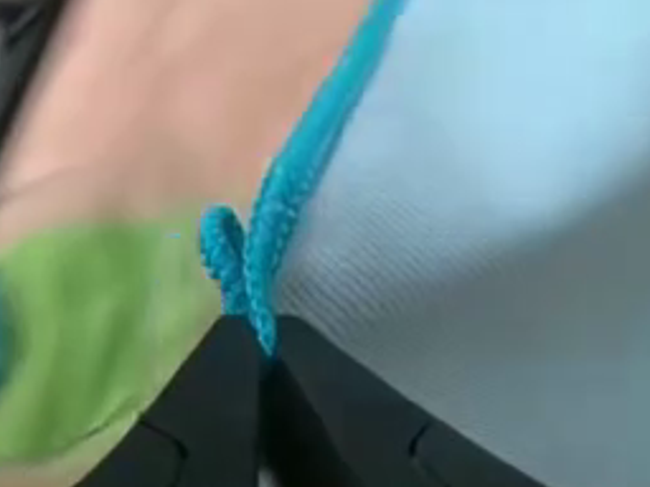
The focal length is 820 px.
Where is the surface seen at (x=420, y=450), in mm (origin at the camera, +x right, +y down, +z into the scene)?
(8, 17, 71)

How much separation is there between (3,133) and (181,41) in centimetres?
17.1

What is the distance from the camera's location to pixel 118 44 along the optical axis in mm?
657

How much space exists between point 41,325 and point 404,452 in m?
0.41

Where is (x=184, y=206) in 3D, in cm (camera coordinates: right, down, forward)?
(-9.2, -2.4, 52.5)

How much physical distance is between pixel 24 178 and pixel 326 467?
1.946ft

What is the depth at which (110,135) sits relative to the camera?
23.49 inches

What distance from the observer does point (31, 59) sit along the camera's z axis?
26.95 inches

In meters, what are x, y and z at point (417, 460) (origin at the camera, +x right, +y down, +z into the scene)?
(0.007, 0.018, 0.070)

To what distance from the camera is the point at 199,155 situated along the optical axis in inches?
21.47

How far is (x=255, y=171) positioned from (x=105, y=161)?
5.36 inches

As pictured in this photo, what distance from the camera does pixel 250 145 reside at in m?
0.53

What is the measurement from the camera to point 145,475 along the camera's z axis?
0.209 ft

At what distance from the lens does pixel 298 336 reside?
0.10 meters

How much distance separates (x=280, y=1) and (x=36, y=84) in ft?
0.76

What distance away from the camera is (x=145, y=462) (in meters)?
0.07

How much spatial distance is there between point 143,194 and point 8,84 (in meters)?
0.21

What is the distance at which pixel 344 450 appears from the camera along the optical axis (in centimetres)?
7.2
